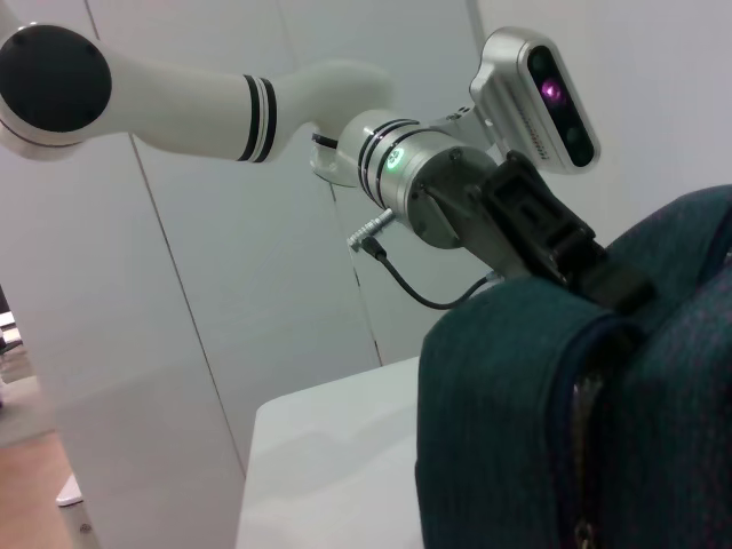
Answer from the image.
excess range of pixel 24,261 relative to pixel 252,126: 3.4 ft
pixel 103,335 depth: 5.1 ft
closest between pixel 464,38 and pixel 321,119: Pixel 321,119
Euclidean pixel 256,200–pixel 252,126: 3.4 ft
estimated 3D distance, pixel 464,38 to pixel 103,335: 3.3 ft
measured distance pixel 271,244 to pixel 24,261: 1.7 ft
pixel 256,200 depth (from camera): 4.9 ft
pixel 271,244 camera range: 5.0 ft
